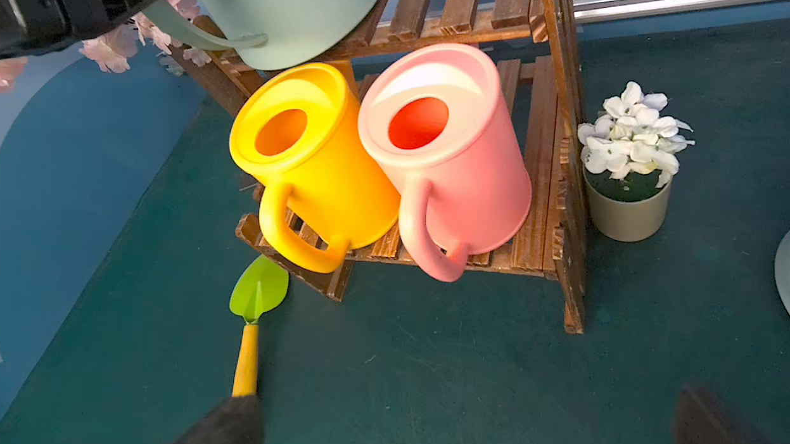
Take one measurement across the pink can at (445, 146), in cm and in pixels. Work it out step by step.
True span ~ 14.4 cm
Endpoints: (408, 54), (488, 251)
Apparent span = sqrt((488 - 408)**2 + (251 - 54)**2) = 213 px
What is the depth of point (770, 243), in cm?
41.4
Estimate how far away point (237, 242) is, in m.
0.644
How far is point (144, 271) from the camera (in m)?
0.673
